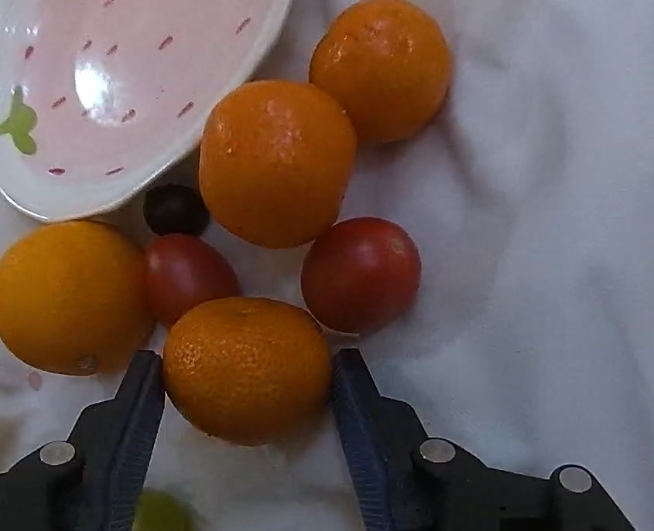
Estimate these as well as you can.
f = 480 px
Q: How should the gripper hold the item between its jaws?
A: Gently, without squeezing hard enough to bruise it.
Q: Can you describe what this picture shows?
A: A black two-jaw gripper is around an orange citrus fruit on a white cloth, with more orange fruits, two red tomato-like fruits, a small dark round item, a bit of something green and part of a pink plate nearby.
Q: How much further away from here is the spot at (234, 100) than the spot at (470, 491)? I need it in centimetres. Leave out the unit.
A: 3.8
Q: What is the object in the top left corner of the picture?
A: It is a pink plate with a pale rim and small red marks.
